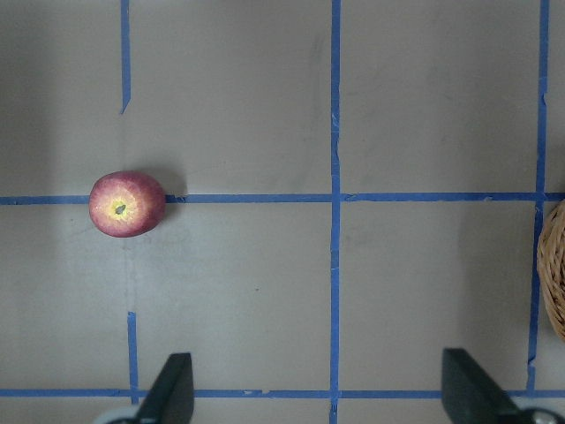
Input: Coming at the red apple from the side nearest the gripper: is that from the left or right in the image?
Output: right
Input: The red apple would linger in the frame longest under a pan in which direction, left or right?
Output: left
Input: If the image centre were the origin and the x-axis pointed right, would the light-brown woven wicker basket located at x=552, y=238's x value be negative or positive?
Output: positive
